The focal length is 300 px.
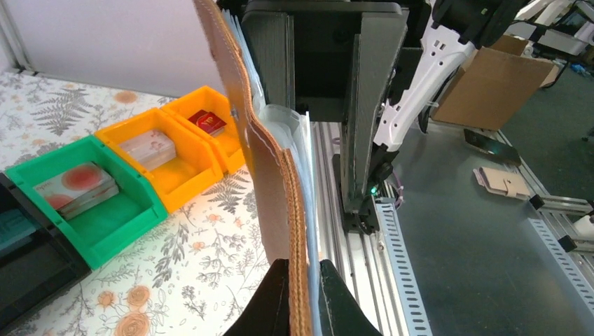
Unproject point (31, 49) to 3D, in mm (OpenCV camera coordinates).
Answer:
(-618, -273, 695)

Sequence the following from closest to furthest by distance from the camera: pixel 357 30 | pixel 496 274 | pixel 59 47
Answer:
1. pixel 357 30
2. pixel 496 274
3. pixel 59 47

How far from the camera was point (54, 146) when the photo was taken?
0.551 m

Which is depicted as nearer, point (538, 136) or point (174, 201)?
point (174, 201)

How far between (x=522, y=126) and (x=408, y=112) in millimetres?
2875

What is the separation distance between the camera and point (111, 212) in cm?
48.6

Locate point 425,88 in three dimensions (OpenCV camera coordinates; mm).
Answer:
(191, -118, 453)

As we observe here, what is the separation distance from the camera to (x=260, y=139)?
10.4 cm

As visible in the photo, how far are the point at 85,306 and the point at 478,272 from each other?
0.635 metres

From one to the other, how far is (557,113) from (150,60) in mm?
3784

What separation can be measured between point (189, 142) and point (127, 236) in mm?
190

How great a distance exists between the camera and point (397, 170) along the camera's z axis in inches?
27.82

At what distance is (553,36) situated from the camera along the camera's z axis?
674 millimetres

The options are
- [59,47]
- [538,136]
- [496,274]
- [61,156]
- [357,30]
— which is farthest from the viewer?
[538,136]

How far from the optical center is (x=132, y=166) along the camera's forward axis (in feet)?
1.514

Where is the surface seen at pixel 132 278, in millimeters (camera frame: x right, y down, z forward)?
(-235, 158, 427)

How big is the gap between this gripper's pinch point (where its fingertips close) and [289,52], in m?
0.087

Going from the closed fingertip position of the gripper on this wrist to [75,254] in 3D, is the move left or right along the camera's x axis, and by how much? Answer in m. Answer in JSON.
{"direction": "left", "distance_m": 0.286}

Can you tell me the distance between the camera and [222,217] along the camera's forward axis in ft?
1.731

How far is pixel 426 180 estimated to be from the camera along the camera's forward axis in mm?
705

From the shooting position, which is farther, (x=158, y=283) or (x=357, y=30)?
(x=158, y=283)

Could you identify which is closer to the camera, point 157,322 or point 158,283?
point 157,322

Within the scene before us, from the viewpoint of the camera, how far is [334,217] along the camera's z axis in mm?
579

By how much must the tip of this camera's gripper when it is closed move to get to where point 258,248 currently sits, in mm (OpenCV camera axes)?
(-67, 101, 406)

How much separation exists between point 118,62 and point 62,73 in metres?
0.146

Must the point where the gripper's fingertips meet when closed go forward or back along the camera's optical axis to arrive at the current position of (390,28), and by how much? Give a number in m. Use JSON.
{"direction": "forward", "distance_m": 0.031}

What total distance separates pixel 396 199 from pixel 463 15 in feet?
1.179
